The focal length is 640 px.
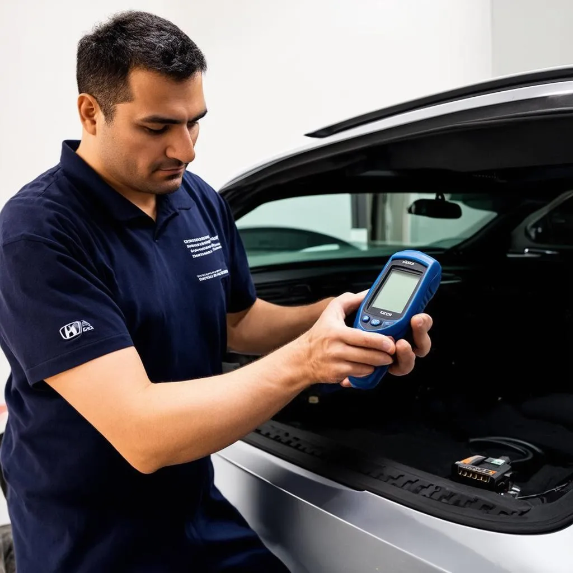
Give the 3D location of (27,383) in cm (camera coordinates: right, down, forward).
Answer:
(-39, 15, 97)

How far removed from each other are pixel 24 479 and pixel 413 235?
1800 millimetres

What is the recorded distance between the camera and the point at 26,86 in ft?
8.28

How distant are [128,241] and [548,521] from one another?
708 millimetres

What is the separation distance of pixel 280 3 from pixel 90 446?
2.68m

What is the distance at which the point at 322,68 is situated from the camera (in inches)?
127

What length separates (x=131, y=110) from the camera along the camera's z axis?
0.92m

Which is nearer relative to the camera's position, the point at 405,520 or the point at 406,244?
the point at 405,520

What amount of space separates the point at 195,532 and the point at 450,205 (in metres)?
0.95

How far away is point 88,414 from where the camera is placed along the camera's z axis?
2.77 ft

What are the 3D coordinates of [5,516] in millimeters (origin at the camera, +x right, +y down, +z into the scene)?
(-896, 734, 2037)

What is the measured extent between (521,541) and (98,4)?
8.62ft

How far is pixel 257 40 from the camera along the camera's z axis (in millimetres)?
3074

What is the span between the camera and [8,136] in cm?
252

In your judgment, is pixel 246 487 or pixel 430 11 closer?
pixel 246 487

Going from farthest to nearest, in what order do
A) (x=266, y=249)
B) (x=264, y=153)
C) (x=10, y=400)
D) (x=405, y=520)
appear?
(x=264, y=153), (x=266, y=249), (x=10, y=400), (x=405, y=520)

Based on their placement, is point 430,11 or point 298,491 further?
point 430,11

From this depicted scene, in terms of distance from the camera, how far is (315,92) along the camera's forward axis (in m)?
3.25

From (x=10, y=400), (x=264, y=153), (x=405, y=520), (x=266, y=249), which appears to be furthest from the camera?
(x=264, y=153)

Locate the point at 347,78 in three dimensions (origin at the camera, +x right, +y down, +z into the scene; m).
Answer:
(0.31, -1.07, 3.28)

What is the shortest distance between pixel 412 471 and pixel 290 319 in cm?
40

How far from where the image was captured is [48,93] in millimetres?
2570

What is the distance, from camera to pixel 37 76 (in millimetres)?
2537
